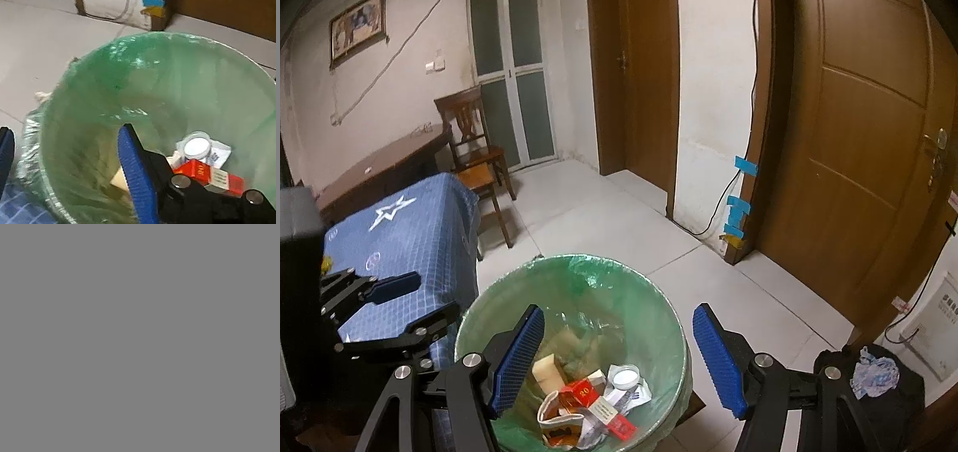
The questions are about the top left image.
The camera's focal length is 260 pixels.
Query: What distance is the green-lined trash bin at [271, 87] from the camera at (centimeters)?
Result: ~25.5 cm
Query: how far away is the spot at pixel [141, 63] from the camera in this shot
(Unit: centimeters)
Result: ~31.0 cm
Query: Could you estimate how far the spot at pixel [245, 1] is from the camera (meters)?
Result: ~1.267 m
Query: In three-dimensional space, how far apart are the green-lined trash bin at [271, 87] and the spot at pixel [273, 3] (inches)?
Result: ~48.9 in
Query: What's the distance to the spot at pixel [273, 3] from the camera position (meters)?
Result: ~1.195 m
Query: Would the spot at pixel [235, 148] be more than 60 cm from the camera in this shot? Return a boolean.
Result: False
